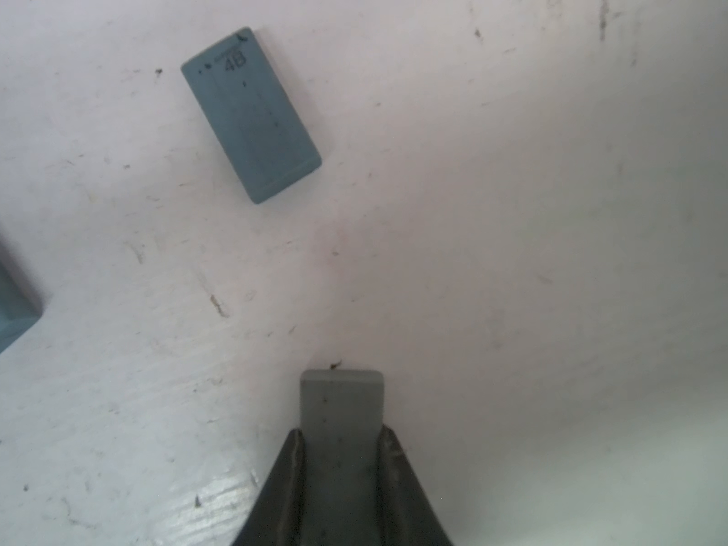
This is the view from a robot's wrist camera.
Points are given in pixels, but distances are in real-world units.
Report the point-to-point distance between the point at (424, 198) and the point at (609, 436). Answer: 9.2 cm
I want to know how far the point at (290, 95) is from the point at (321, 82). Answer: 1.1 cm
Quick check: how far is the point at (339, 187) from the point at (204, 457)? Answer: 9.2 cm
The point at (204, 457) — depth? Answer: 9.4 cm
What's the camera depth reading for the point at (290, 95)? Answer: 9.9 cm
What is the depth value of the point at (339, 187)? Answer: 9.9 cm
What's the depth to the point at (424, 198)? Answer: 10.2 cm
